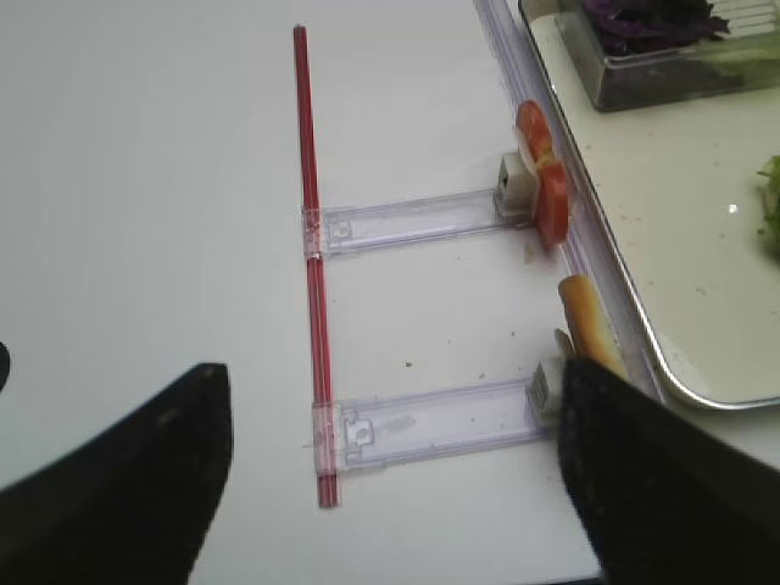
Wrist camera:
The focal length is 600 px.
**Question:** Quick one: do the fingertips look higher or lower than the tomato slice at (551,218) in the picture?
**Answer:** lower

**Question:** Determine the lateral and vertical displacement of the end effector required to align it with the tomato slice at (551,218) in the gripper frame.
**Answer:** right 9.4 cm, down 3.2 cm

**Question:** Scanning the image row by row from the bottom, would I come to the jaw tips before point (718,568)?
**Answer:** no

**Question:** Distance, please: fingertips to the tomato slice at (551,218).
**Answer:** 24.8 cm

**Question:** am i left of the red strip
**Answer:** no

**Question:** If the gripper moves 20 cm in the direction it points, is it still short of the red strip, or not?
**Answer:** yes

